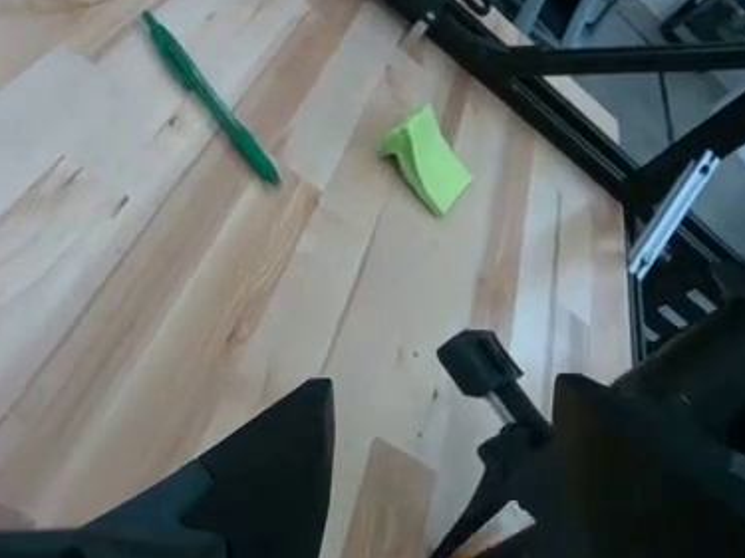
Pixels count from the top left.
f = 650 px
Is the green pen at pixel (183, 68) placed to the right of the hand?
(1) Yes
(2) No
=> 2
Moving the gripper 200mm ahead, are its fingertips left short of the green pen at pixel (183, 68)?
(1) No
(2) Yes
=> 2
